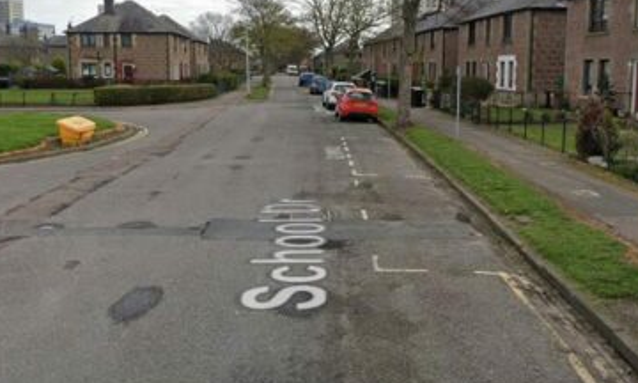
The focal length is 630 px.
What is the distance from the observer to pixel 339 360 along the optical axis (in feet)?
17.2

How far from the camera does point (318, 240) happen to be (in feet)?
29.4

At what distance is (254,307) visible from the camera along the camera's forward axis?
21.1 ft

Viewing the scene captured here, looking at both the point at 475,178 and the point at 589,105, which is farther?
the point at 589,105

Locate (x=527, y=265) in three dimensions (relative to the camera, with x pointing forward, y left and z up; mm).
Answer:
(7882, -2656, -940)

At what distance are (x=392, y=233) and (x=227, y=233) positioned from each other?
2404 mm

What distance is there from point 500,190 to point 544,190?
1100mm

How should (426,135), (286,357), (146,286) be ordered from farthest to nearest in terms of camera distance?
(426,135) > (146,286) > (286,357)

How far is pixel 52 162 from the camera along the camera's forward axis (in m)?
17.2

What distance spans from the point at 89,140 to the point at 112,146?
0.75m

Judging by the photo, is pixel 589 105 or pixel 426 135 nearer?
pixel 589 105

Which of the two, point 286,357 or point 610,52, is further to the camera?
point 610,52

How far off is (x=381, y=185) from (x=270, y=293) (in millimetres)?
6956

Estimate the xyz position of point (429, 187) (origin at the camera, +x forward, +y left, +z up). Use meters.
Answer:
(13.43, -2.39, 0.10)

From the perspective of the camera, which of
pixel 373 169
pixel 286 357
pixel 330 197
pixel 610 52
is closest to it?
pixel 286 357

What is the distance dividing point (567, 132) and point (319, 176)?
13.5 metres

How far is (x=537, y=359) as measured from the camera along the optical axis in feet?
17.2

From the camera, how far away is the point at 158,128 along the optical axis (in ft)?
88.2

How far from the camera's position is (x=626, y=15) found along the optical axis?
24973mm

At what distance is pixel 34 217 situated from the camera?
10.6 m

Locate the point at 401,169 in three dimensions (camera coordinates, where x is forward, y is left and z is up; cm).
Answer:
(1589, -211, 57)

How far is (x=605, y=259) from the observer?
24.3 ft

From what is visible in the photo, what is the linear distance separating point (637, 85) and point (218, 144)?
55.2 ft
